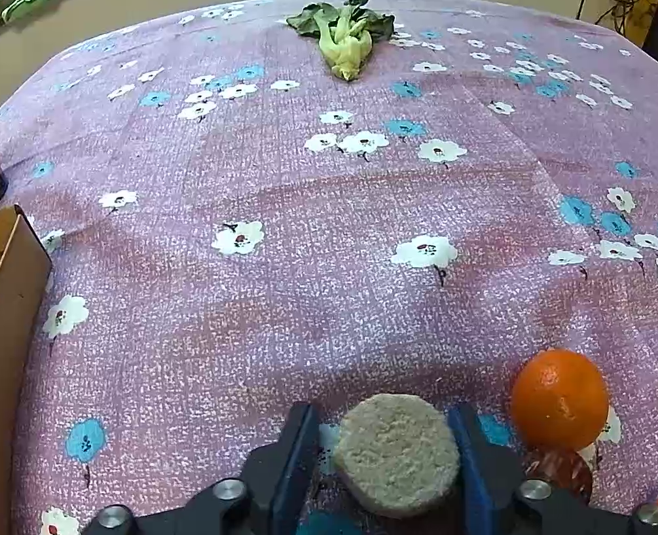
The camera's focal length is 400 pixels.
**how far is it the spot at (87,226) to the spot at (285,528)
Measure in millimeters. No need to be exact.**
188

**Depth estimate for the spot at (552,448), please. Measure in millimeters. No need to be exact.**
93

**Report the depth value at the spot at (287,309). Measure in millimeters. No need to be exact.**
149

**Looking at this photo, would you say the spot at (595,268) is nearer to the camera than the spot at (639,398)? Answer yes or no.**
No

**What depth does the camera see the spot at (87,226) at, in millimeters? No need to be exact.**
191

**How far off is the spot at (285,528) from whoever took this picture, in millimeters? No need to be exact.**
71

**From the camera, how far is the spot at (59,322), in millimeters? No need to be exact.**
153

**Can you estimate how far the spot at (59,322) is from the spot at (552,448), in millimeters? No need to be exact.**
198

